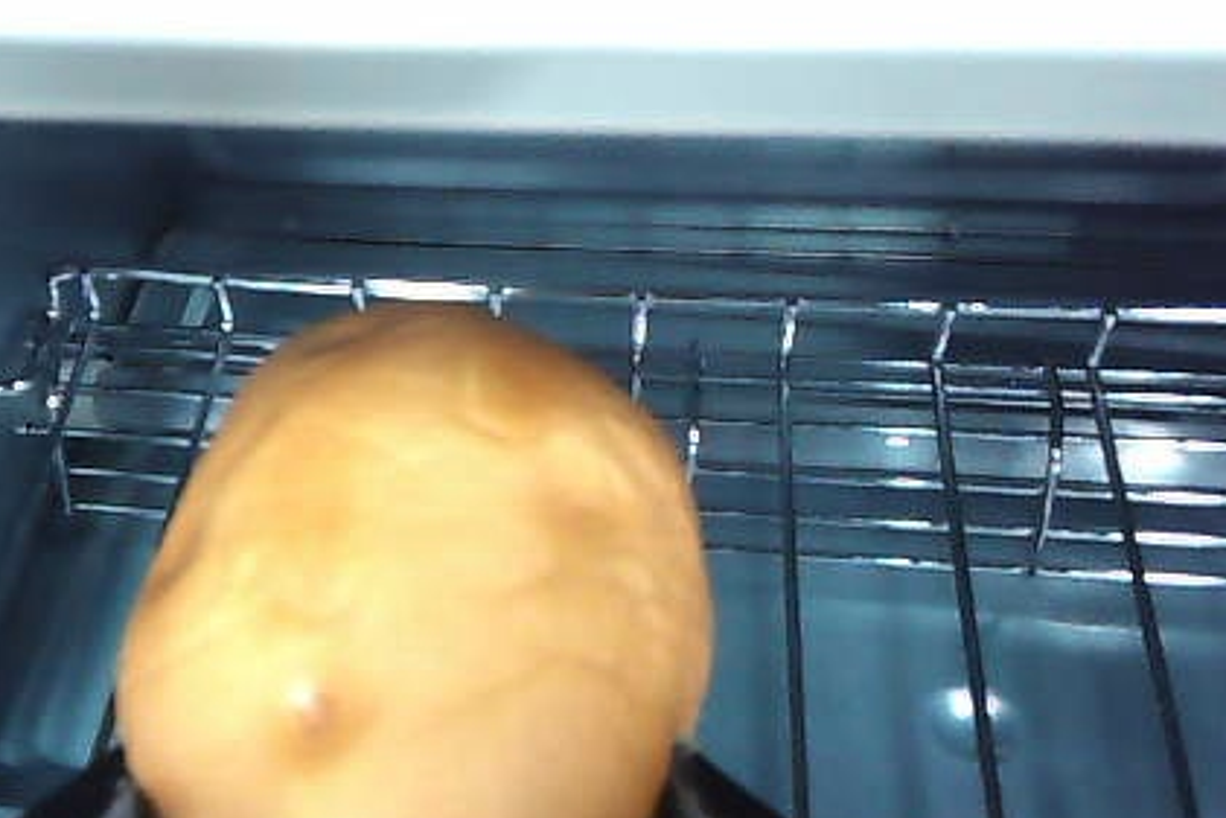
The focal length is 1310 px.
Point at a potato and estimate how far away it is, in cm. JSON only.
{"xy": [412, 708], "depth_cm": 10.5}
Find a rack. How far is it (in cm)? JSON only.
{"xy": [979, 534], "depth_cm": 25.8}
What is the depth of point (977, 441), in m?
0.270
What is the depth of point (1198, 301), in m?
0.283
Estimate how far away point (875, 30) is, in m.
0.069
